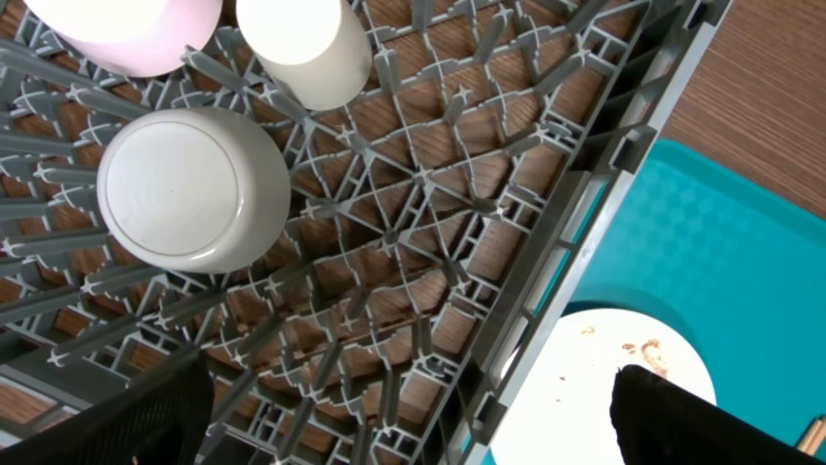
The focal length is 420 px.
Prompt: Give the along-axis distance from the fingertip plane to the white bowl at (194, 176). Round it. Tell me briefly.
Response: 17 cm forward.

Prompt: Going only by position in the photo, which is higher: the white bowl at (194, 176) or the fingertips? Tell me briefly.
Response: The white bowl at (194, 176) is higher in the photo.

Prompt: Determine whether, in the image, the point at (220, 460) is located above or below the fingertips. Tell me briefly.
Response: The point at (220, 460) appears below the fingertips in the image.

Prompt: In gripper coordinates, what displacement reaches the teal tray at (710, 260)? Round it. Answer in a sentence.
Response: Move the gripper 25 cm right, 10 cm down and 24 cm forward.

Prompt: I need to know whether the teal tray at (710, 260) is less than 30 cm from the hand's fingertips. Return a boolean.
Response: False

